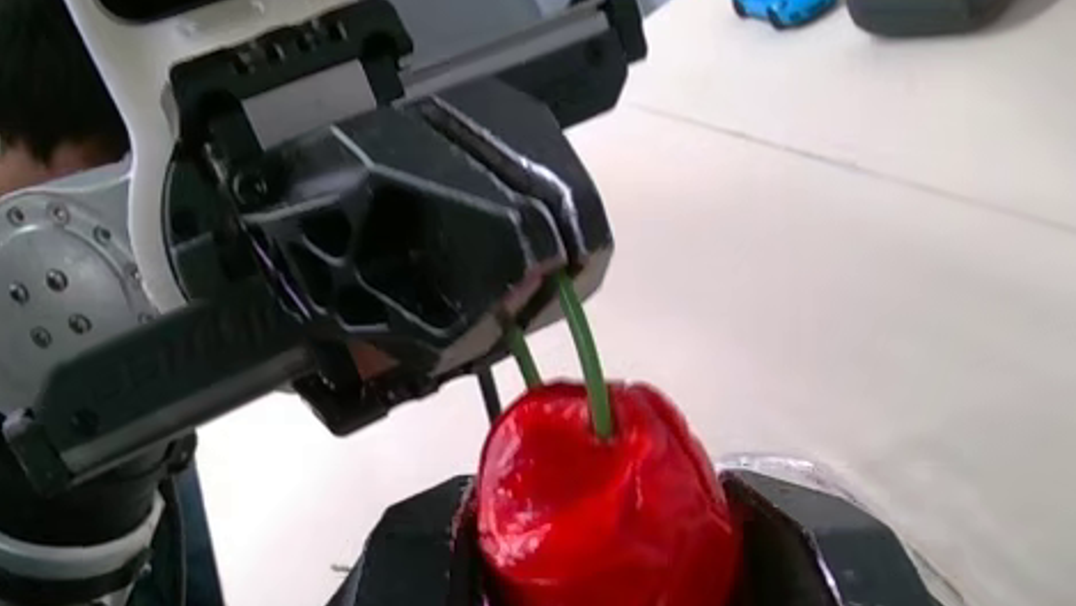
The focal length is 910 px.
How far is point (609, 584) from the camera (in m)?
0.077
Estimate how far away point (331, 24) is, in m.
0.126
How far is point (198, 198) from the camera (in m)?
0.132
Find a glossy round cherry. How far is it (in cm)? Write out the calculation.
Pixel: (604, 568)
Edge pixels: (483, 567), (707, 455)
Apparent size = √((707 − 483)² + (567 − 455)²) = 250 px
Actual size ≈ 2.3 cm
Depth = focal length × actual size / apparent size = 910 × 2.3 / 250 = 8.4 cm
